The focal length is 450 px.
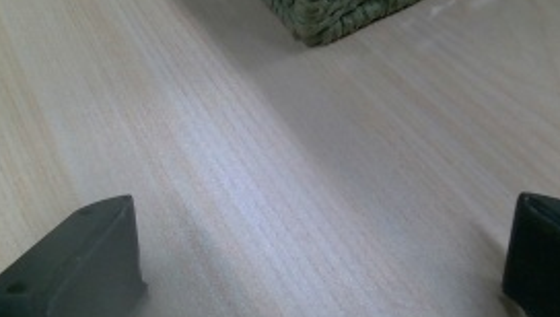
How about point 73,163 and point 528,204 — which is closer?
point 528,204

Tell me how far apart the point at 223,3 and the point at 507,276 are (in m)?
0.116

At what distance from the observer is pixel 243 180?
0.114 m

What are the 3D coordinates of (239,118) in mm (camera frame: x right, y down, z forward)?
(-11, -11, 125)

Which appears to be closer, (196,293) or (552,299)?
(552,299)

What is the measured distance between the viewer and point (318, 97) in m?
0.128

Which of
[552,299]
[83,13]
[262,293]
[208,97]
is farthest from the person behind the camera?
[83,13]

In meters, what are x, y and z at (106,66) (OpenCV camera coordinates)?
(-0.052, -0.027, 0.136)

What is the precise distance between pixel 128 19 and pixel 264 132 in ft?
0.208

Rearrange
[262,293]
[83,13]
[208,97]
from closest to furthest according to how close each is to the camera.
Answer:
[262,293]
[208,97]
[83,13]

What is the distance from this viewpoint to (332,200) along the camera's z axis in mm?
110

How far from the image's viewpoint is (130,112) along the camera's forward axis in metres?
0.127

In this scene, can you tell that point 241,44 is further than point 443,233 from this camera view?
Yes

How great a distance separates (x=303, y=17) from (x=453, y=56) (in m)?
0.046

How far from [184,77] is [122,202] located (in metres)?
0.059

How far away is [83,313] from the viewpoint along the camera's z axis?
0.065m

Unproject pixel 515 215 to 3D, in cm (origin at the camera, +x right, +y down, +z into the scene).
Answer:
(4.5, 1.1, 8.4)

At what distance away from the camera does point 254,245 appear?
0.342ft

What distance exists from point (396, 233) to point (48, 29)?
124 mm

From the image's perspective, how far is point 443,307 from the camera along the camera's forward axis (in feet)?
0.313

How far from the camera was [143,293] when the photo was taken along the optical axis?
0.099 m

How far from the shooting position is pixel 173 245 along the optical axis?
0.344 ft
